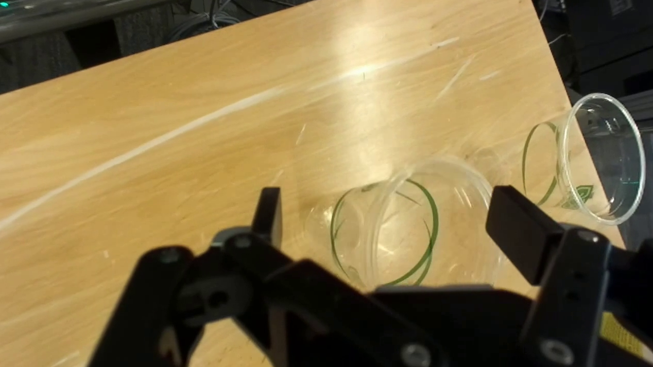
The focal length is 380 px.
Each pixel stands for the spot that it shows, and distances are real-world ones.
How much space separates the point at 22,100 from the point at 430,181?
303 mm

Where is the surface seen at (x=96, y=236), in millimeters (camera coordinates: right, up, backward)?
(-142, -33, -235)

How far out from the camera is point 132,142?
248 millimetres

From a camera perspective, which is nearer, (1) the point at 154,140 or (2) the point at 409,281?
(1) the point at 154,140

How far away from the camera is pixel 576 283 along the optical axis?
88 millimetres

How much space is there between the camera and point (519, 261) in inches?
5.45

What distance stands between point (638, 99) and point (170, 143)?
5.355 feet

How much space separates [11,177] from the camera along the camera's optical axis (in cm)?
22.0

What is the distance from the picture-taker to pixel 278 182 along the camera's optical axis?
0.934 feet

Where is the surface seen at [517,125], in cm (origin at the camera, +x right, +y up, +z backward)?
(19.8, 6.0, -39.3)

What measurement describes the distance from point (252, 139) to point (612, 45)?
1.78 m

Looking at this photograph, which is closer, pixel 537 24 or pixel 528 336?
pixel 528 336

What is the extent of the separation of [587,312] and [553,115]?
0.41m

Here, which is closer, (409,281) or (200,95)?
(200,95)

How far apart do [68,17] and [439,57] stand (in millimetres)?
299

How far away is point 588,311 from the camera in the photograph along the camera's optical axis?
0.08 m

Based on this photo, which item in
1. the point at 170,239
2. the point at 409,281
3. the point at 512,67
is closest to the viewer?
the point at 170,239

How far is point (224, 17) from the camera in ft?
2.09

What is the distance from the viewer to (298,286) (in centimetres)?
8.7

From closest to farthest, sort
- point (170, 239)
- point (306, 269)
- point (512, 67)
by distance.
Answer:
point (306, 269) → point (170, 239) → point (512, 67)

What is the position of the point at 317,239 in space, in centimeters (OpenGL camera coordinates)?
(-0.7, -4.3, -29.3)

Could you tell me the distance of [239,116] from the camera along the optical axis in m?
0.28

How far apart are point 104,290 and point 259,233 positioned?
0.17 metres
